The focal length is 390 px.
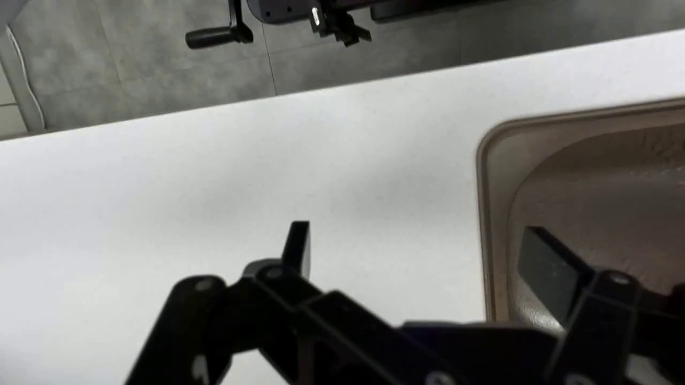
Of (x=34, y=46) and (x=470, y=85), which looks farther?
(x=34, y=46)

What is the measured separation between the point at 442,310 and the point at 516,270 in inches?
3.71

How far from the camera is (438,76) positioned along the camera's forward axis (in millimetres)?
381

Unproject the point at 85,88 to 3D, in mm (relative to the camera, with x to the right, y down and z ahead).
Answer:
(-1045, -428, 1589)

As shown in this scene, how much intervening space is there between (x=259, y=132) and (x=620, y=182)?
0.369 metres

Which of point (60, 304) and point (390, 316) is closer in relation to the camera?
point (390, 316)

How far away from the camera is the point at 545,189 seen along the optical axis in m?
0.393

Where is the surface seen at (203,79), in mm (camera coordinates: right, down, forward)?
(-520, -423, 1450)

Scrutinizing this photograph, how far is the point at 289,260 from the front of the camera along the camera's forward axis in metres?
0.125

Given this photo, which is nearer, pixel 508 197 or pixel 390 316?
pixel 508 197

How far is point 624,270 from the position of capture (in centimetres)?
39.7

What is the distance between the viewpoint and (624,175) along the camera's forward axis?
14.61 inches

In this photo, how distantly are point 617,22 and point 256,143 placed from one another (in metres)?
1.143

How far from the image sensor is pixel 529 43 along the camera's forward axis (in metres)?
1.147

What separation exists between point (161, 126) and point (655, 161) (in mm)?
519

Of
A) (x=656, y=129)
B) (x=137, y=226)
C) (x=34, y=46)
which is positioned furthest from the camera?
(x=34, y=46)

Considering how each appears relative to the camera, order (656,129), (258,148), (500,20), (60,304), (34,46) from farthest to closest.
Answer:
(34,46) > (500,20) > (60,304) > (258,148) > (656,129)

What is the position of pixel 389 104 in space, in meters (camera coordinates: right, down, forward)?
(0.046, -0.092, 0.399)

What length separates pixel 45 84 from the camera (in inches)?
64.19

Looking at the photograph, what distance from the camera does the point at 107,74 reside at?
154.4 centimetres

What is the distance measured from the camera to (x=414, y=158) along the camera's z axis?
0.411 meters

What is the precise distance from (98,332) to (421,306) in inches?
20.15

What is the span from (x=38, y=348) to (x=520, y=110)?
0.829 meters
